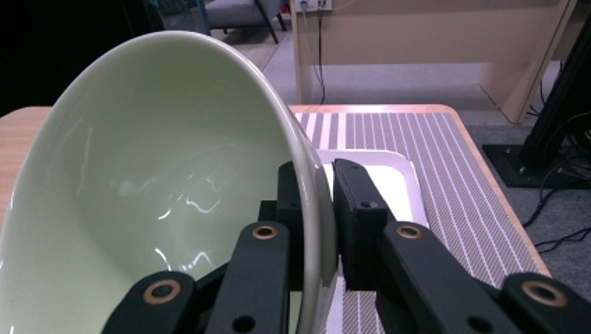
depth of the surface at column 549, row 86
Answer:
Depth: 5.1 ft.
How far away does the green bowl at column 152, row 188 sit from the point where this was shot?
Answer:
It's roughly 0.6 ft from the lens.
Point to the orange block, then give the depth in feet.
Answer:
No orange block in view, so I can't say.
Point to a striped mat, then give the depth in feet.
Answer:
column 431, row 139, 1.3 ft
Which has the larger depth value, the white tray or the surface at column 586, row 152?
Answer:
The surface at column 586, row 152 is farther.
